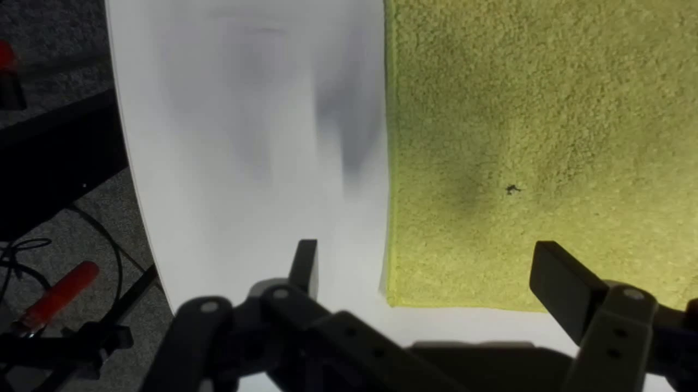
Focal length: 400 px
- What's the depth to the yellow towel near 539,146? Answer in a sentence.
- From where the picture was taken, the yellow towel near 539,146 is about 0.18 m away.
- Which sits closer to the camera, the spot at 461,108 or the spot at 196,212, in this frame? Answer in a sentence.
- When the spot at 461,108 and the spot at 196,212 are compared by distance to the camera, the closer is the spot at 461,108.
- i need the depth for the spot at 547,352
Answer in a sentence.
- The camera is separated from the spot at 547,352 by 0.09 m.
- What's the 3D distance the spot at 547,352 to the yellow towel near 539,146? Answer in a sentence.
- The actual distance between the spot at 547,352 and the yellow towel near 539,146 is close to 0.11 m.
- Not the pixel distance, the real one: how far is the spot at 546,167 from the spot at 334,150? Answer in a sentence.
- In the real scene, the spot at 546,167 and the spot at 334,150 are separated by 0.10 m, point to point.
